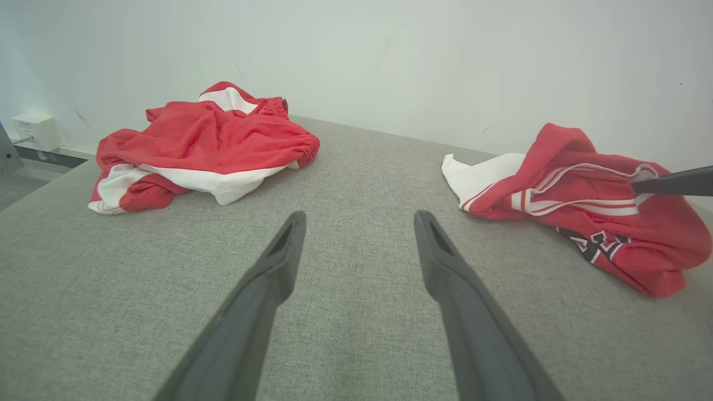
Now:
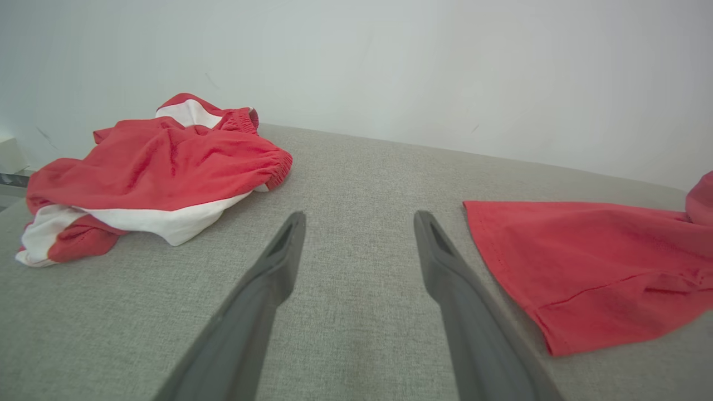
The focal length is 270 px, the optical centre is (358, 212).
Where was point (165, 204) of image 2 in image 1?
[218, 169]
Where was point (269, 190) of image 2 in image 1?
[300, 168]
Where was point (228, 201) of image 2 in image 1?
[269, 171]
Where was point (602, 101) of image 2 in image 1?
[608, 109]
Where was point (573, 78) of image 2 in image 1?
[580, 87]
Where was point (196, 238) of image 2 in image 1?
[240, 201]
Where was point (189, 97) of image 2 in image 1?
[229, 85]
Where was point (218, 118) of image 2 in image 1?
[253, 105]
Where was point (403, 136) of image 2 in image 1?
[416, 134]
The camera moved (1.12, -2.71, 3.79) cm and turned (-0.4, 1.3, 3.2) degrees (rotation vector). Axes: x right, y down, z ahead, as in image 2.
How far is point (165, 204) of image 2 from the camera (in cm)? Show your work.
Same point in image 1: (218, 169)
Lens distortion: small
Corrected for the turn = (218, 169) rotated by (0.4, -1.3, -3.2) degrees = (208, 175)
Parallax in x = 208 - 165 = 43 px
Pixels from centre = 208 - 358 = -150 px
Depth = (focal length * move right - pixels from centre * move ahead) / parallax = (270 * 1.12 - (-150) * 3.79) / 43 = (302.4 - (-568.5)) / 43 = 870.9 / 43 = 20.3 cm
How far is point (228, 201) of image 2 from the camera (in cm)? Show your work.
Same point in image 1: (269, 171)
Lens distortion: small
Corrected for the turn = (269, 171) rotated by (0.4, -1.3, -3.2) degrees = (260, 174)
Parallax in x = 260 - 228 = 32 px
Pixels from centre = 260 - 358 = -98 px
Depth = (focal length * move right - pixels from centre * move ahead) / parallax = (270 * 1.12 - (-98) * 3.79) / 32 = (302.4 - (-371.42)) / 32 = 673.82 / 32 = 21.1 cm
